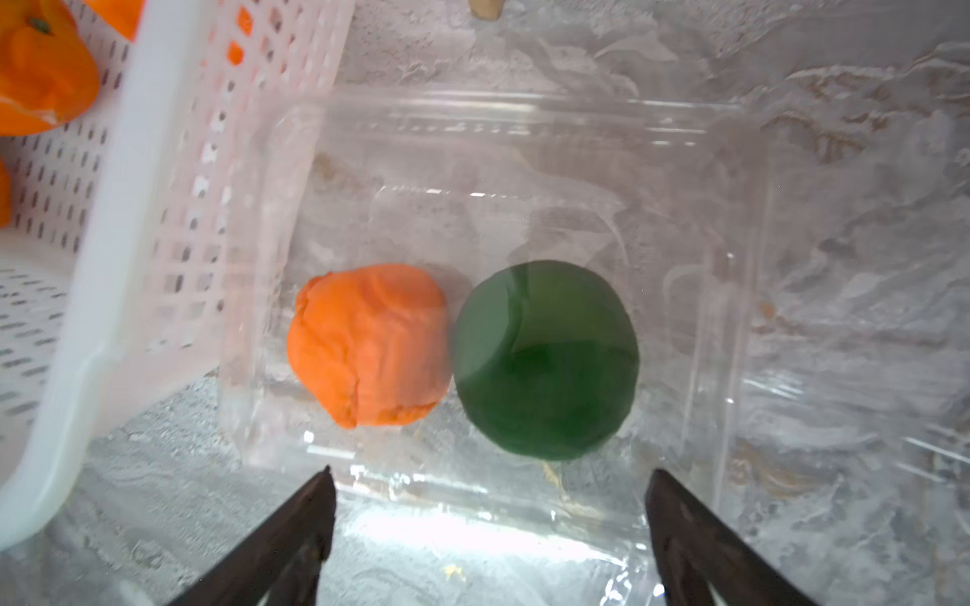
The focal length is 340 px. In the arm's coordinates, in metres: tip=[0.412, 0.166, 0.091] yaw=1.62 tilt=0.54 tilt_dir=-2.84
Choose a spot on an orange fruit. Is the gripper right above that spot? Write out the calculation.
Orange fruit: at (370, 347)
Where the gripper would land: (509, 414)
Offset right in the picture ≈ -0.052 m
Offset up in the picture ≈ 0.034 m
Picture right, in the arm's axes = (cos(yaw), sin(yaw)) = (cos(1.62), sin(1.62)) = (-0.049, 0.999)
Picture up, in the arm's axes = (-sin(yaw), cos(yaw)) = (-0.999, -0.049)
Move = offset right · picture right + offset up · picture up = -0.052 · (-0.049, 0.999) + 0.034 · (-0.999, -0.049) = (-0.031, -0.054) m
Goal = tip + move = (0.412, 0.166) + (-0.031, -0.054) = (0.381, 0.112) m
Length of the move = √((-0.031)² + (-0.054)²) = 0.062 m
Lined up (within 0.02 m)? 0.062 ≥ 0.02, so no
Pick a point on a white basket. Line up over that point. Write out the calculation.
White basket: at (132, 209)
Where the gripper would land: (509, 414)
Offset right in the picture ≈ -0.087 m
Offset up in the picture ≈ 0.069 m
Picture right, in the arm's axes = (cos(yaw), sin(yaw)) = (cos(1.62), sin(1.62)) = (-0.049, 0.999)
Picture up, in the arm's axes = (-sin(yaw), cos(yaw)) = (-0.999, -0.049)
Move = offset right · picture right + offset up · picture up = -0.087 · (-0.049, 0.999) + 0.069 · (-0.999, -0.049) = (-0.065, -0.090) m
Goal = tip + move = (0.412, 0.166) + (-0.065, -0.090) = (0.347, 0.076) m
Length of the move = √((-0.065)² + (-0.090)²) = 0.111 m
Lined up before moving (within 0.02 m)? 0.111 ≥ 0.02, so no
